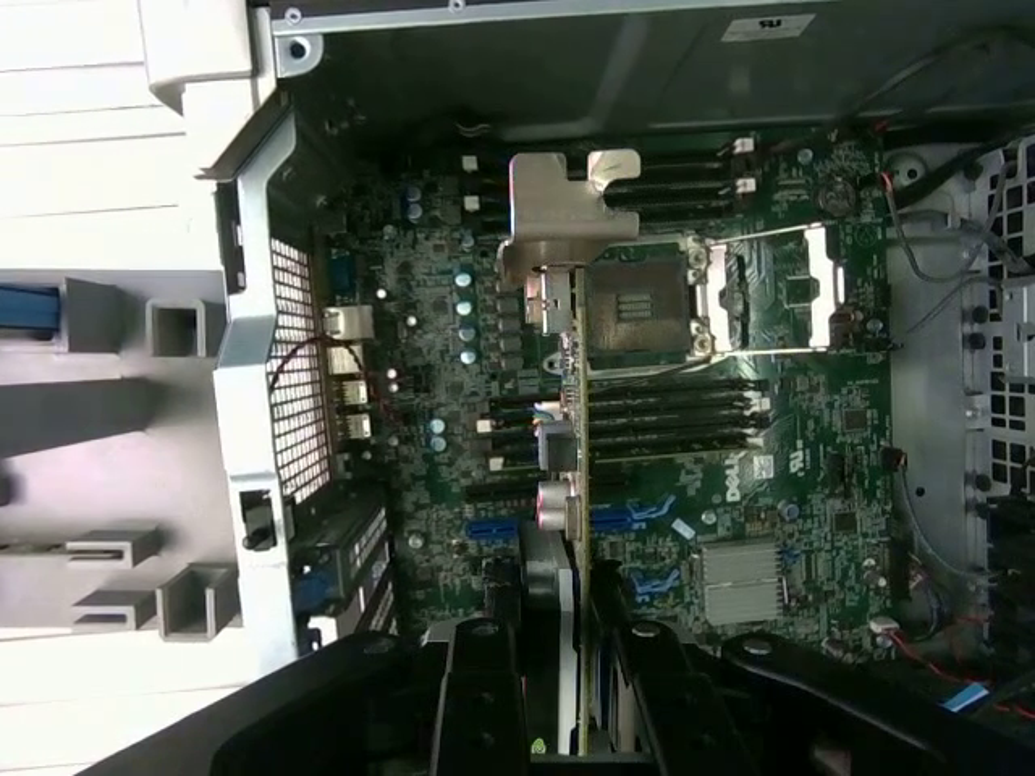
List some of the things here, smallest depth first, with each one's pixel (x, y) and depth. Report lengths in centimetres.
- silver heatsink: [741, 579], 35.2 cm
- green motherboard: [731, 495], 35.7 cm

